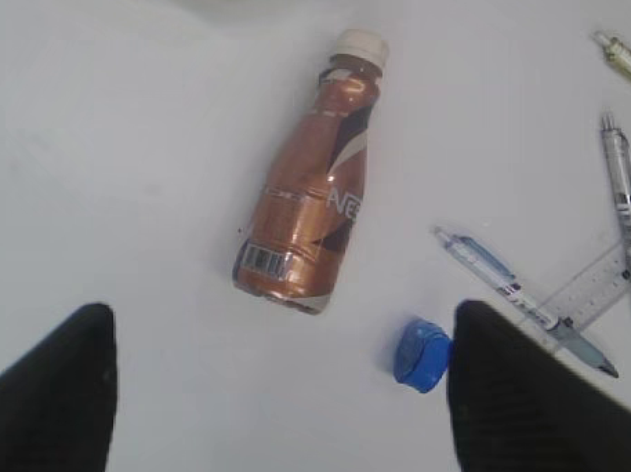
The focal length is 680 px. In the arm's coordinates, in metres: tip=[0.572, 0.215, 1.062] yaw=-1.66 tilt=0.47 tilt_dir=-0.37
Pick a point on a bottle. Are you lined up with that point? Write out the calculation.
Bottle: at (311, 196)
Spot straight below the gripper: (209, 262)
Gap right in the image ≈ 0.052 m
Gap up in the image ≈ 0.039 m
Image right, in the arm's axes = (cos(yaw), sin(yaw)) = (cos(-1.66), sin(-1.66)) = (-0.089, -0.996)
Image up, in the arm's axes = (-sin(yaw), cos(yaw)) = (0.996, -0.089)
Move = gap right × image right + gap up × image up = 0.052 × (-0.089, -0.996) + 0.039 × (0.996, -0.089) = (0.034, -0.055) m
Target = tip + move = (0.572, 0.215) + (0.034, -0.055) = (0.606, 0.160) m
Length of the move = √(0.034² + (-0.055)²) = 0.065 m
Lined up (within 0.02 m)? 0.065 ≥ 0.02, so no
